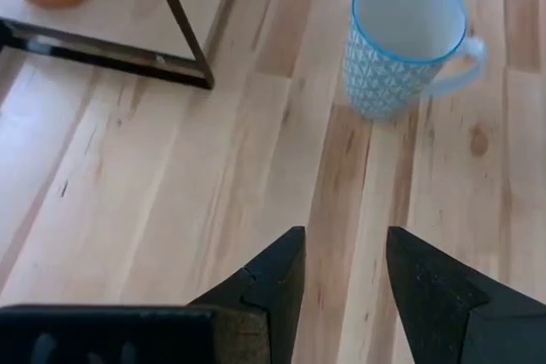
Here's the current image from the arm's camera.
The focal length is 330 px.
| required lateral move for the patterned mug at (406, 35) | right |
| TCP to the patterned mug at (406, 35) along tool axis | 8 in |
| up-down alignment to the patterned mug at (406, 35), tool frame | 3 in up |
